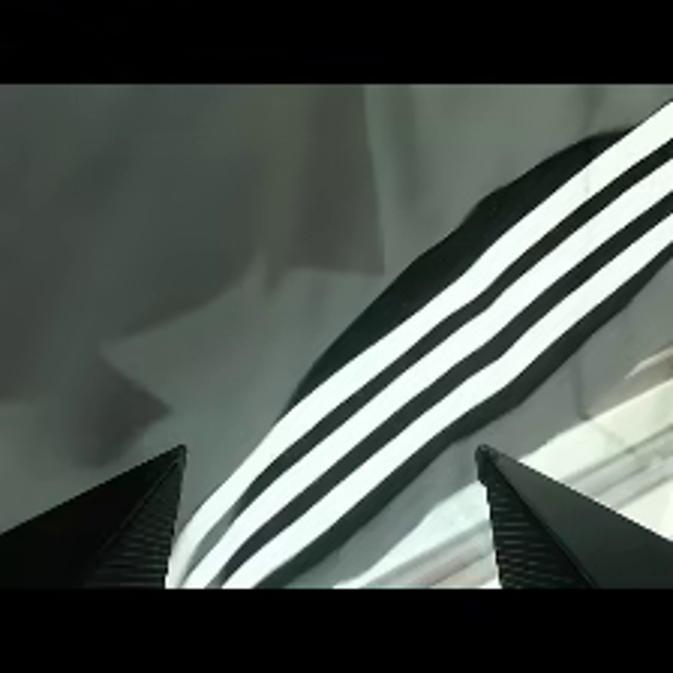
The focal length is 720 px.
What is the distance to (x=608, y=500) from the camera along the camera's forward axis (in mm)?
309
